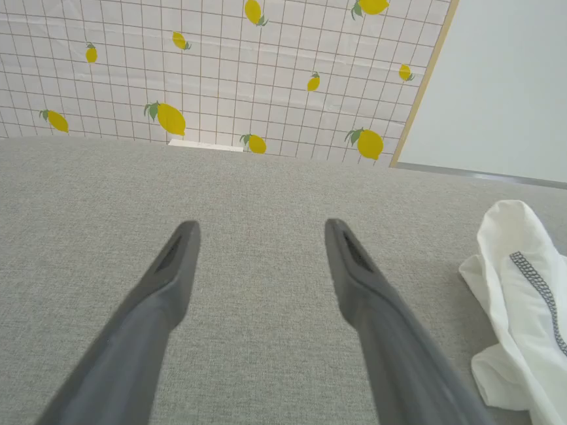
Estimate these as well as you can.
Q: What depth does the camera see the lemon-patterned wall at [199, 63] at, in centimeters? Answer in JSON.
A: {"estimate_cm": 82.2}
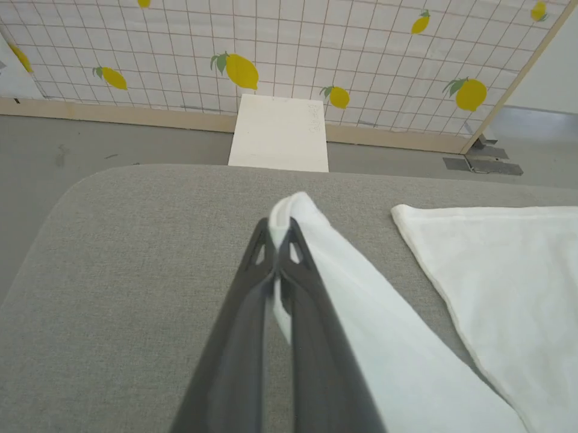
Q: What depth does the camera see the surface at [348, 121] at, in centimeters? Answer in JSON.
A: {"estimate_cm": 85.1}
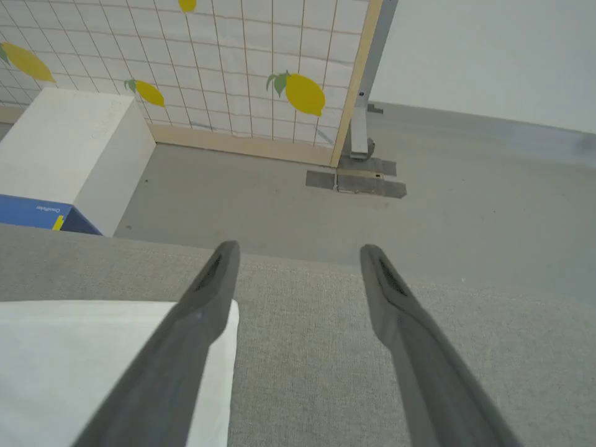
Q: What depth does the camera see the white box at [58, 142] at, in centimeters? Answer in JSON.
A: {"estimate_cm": 58.7}
